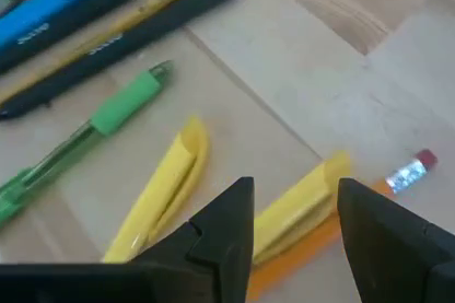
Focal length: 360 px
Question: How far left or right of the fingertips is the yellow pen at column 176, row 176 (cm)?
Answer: left 4.6

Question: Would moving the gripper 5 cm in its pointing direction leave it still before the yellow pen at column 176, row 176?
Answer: No.

